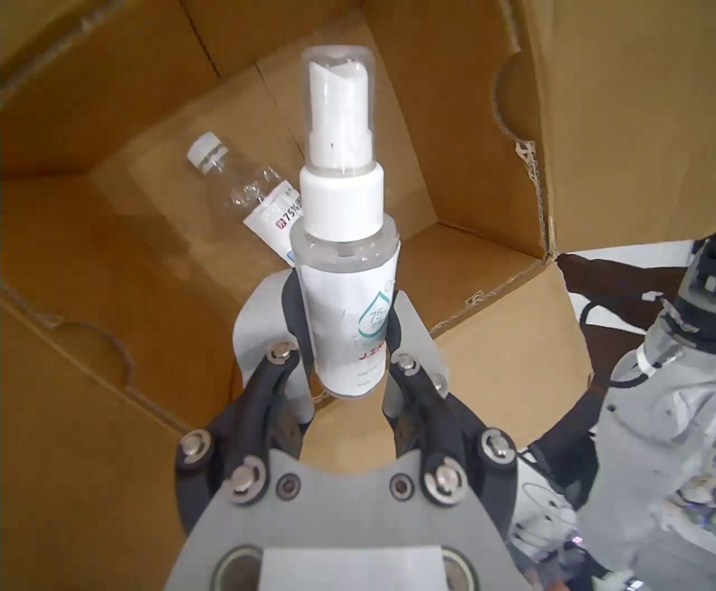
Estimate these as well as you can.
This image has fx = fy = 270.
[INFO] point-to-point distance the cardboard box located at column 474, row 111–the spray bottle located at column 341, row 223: 17.2 centimeters
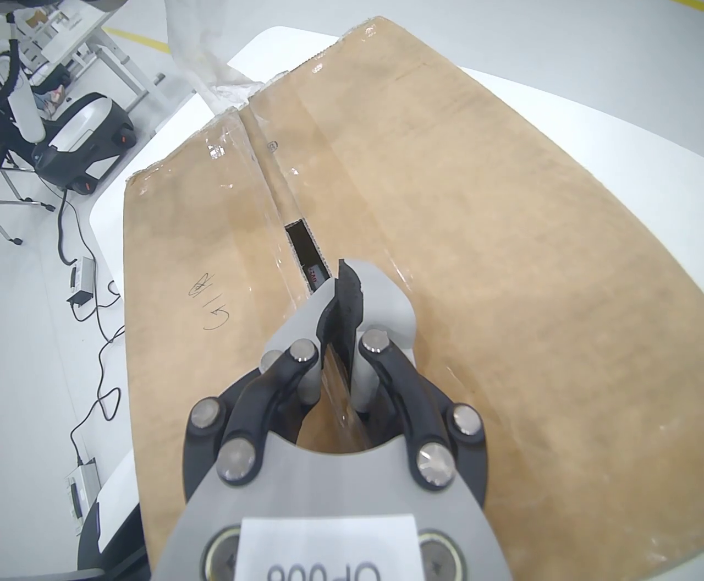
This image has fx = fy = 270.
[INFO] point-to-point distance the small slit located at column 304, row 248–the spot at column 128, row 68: 231.0 centimeters
